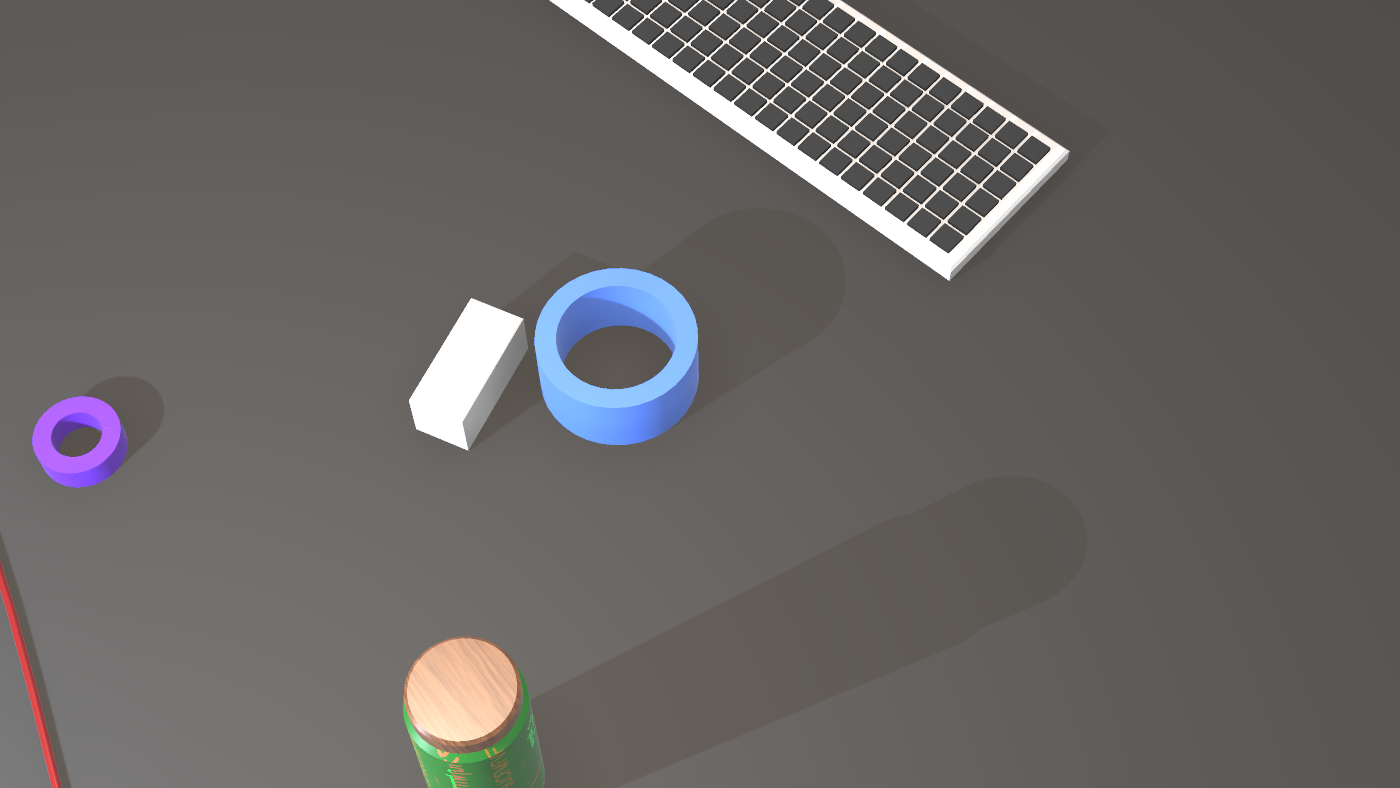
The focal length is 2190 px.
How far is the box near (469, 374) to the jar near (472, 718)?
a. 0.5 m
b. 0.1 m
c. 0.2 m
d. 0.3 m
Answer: d
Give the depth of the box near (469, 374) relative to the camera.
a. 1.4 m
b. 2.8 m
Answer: a
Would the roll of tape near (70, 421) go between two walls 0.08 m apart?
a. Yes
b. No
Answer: a
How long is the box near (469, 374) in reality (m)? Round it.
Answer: 0.1 m
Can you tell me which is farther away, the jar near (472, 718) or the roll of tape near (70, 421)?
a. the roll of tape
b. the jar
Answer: a
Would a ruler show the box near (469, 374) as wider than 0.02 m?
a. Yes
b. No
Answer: a
